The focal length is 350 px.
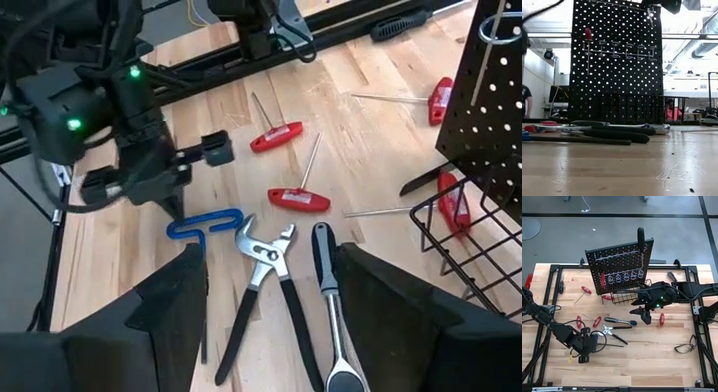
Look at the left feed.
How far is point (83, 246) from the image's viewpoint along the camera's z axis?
48.9 cm

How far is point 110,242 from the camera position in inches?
18.96

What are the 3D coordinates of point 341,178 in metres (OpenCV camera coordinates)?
(0.101, -0.021, 0.449)

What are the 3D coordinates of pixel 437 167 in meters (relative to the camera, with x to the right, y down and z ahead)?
(0.207, -0.034, 0.425)

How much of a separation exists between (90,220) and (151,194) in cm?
22.3

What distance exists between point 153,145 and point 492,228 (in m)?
0.355

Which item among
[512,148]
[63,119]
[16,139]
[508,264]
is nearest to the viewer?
[63,119]

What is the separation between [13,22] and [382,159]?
1.726ft

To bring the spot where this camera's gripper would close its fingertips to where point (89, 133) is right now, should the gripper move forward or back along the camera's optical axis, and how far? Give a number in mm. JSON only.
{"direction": "forward", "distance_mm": 196}

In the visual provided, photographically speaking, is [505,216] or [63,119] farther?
[505,216]

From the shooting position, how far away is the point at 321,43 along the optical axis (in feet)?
1.907

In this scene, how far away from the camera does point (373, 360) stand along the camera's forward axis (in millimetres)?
82

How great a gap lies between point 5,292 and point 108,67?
1608 millimetres

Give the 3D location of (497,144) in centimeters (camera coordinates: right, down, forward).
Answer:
(21.1, -4.6, 32.5)

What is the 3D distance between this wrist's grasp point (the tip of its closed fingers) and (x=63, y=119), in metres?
0.253

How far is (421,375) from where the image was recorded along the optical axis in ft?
0.213

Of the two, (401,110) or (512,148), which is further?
(401,110)

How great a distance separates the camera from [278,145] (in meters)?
0.498

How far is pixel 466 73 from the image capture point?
0.318m

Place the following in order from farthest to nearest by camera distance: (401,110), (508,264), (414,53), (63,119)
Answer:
(414,53) → (401,110) → (508,264) → (63,119)

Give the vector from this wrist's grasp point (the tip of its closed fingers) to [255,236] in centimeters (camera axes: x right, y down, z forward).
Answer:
(-1.2, 3.1, 32.4)

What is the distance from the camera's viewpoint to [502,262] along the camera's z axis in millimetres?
352

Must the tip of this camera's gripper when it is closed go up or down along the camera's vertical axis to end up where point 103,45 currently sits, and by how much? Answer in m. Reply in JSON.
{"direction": "up", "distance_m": 0.148}

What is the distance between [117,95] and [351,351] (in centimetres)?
33.3

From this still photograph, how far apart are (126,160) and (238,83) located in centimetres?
31.0

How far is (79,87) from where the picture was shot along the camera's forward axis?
0.975 ft

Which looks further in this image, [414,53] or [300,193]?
[414,53]
